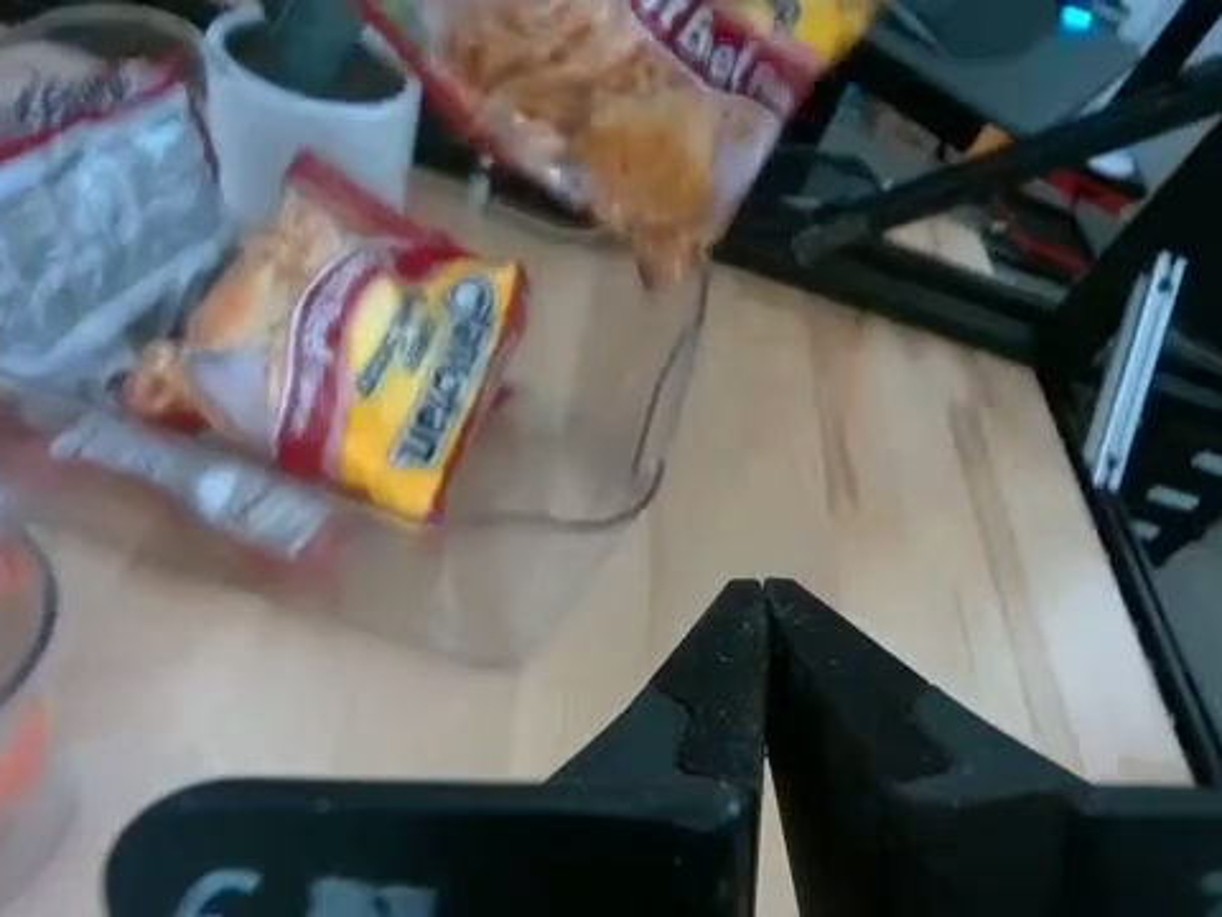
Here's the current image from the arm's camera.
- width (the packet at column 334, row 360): 102 mm
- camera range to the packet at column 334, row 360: 278 mm
